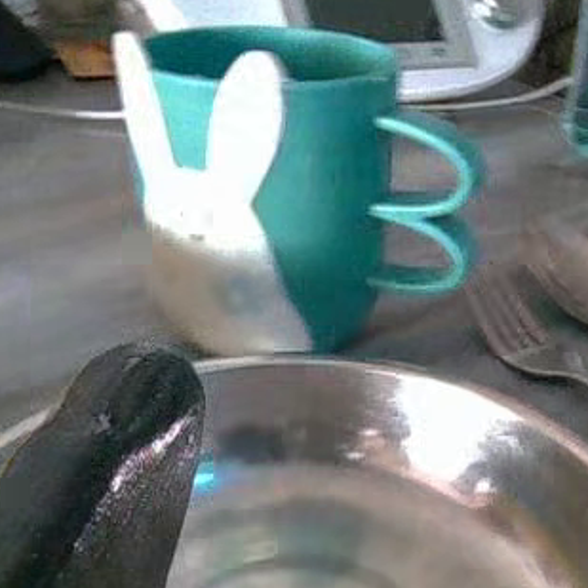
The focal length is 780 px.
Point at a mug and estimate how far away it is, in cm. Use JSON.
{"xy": [263, 126], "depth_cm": 19.6}
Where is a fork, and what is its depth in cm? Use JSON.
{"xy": [520, 341], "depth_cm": 27.4}
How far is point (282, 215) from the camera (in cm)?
21.2
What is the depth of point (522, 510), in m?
0.192
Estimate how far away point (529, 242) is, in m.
0.344
